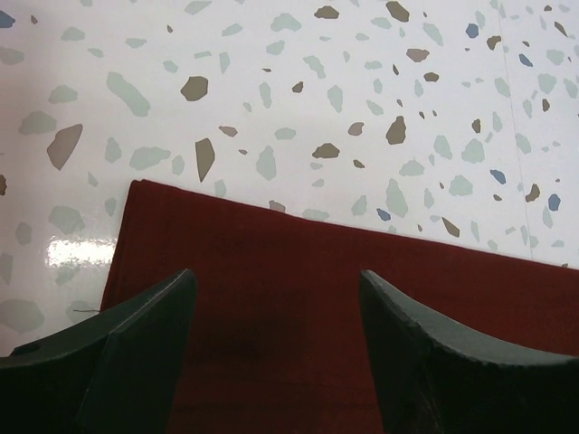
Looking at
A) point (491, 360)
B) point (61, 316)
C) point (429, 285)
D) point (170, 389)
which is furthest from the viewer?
point (429, 285)

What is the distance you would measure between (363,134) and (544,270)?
0.547 ft

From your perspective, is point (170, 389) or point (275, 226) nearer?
point (170, 389)

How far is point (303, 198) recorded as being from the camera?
22.2 centimetres

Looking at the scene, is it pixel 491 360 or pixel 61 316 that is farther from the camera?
pixel 61 316

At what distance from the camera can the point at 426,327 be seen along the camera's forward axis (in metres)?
0.086

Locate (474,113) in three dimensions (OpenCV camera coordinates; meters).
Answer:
(0.141, -0.084, 0.275)

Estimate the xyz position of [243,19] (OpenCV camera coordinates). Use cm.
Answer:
(-3.4, -13.4, 23.4)

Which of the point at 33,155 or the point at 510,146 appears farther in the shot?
the point at 510,146

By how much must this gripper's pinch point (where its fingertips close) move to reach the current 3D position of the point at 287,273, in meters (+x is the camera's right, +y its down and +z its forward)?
(0.003, 0.007, 0.058)

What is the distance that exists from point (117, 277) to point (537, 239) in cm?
29.4

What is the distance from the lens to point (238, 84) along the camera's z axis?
0.735ft

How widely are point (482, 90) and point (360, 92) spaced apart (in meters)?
0.112

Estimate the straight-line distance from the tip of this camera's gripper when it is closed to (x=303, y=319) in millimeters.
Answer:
66

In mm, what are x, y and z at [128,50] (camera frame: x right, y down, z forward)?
(-99, -101, 208)

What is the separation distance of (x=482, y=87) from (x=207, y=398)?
0.299 m

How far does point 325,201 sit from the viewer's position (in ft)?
0.741

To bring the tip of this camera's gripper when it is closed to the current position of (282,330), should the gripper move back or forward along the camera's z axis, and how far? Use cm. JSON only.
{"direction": "forward", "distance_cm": 5.1}

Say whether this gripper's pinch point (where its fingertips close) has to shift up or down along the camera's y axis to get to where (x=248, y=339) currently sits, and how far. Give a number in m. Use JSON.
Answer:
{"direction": "down", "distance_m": 0.041}

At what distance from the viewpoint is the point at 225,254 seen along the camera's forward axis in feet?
0.652

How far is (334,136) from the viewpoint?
0.776 ft

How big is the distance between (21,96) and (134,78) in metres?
0.058

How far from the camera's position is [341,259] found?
0.710ft

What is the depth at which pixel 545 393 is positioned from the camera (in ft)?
0.148

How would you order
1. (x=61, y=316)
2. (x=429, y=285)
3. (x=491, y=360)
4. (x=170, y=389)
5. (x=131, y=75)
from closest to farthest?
(x=491, y=360) → (x=170, y=389) → (x=61, y=316) → (x=131, y=75) → (x=429, y=285)

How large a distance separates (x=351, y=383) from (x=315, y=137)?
0.153 metres

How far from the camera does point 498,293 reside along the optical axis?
0.241 meters
